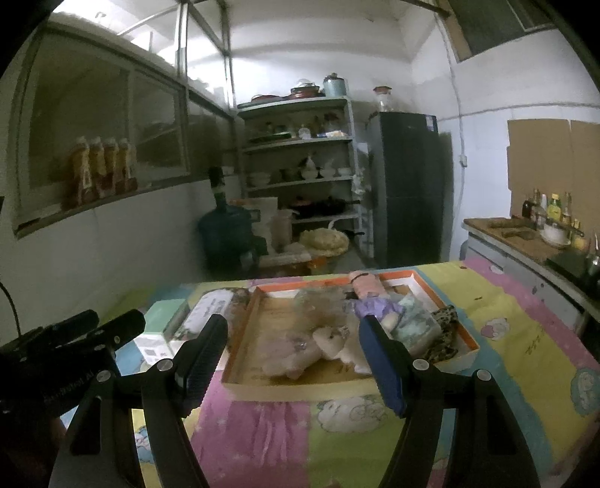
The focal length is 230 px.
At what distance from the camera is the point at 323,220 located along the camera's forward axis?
206.8 cm

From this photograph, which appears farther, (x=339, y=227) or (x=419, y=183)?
(x=339, y=227)

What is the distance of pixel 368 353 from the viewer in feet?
0.32

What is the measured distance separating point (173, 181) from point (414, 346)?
1069 mm

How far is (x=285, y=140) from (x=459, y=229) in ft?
5.82

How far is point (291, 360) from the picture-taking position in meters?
0.25

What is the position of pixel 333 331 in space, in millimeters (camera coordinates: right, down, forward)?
(47, 92, 270)

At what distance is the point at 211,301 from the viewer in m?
0.33

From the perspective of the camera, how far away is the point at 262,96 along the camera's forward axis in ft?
5.52

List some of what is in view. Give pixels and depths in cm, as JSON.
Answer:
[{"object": "orange-rimmed shallow tray", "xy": [244, 327], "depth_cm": 32.2}, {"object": "pink doll", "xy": [366, 285], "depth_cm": 33.3}, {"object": "colourful cartoon mat", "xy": [263, 432], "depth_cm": 18.3}, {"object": "cream plush", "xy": [330, 340], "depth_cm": 26.1}, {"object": "spotted pouch", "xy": [446, 334], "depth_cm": 23.0}]

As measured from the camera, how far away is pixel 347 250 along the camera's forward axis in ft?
4.63

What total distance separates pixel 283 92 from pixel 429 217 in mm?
1889

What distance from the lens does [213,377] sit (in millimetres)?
260

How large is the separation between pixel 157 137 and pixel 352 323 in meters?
1.12

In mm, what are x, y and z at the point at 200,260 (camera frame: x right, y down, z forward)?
(-464, 22, 1059)

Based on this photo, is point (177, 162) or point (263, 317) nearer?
point (263, 317)

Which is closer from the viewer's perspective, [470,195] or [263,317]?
[263,317]

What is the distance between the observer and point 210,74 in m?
1.54
